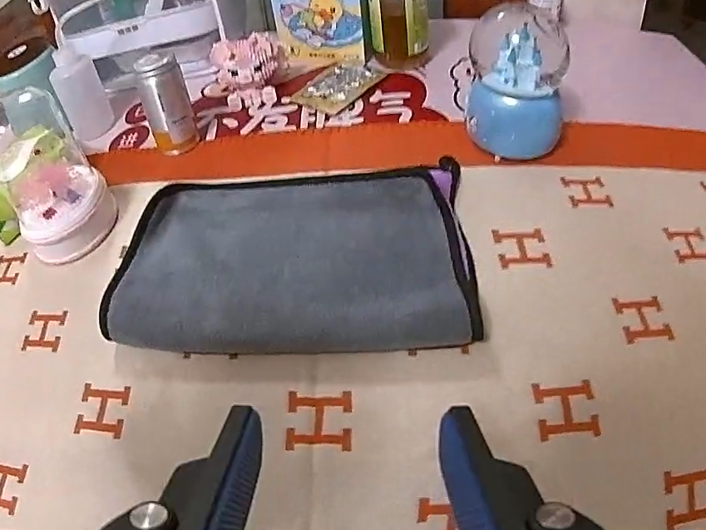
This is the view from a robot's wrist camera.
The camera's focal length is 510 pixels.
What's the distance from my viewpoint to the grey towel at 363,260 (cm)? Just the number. 40.8
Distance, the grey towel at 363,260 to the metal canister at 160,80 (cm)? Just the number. 29.1
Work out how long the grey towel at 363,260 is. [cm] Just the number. 30.0
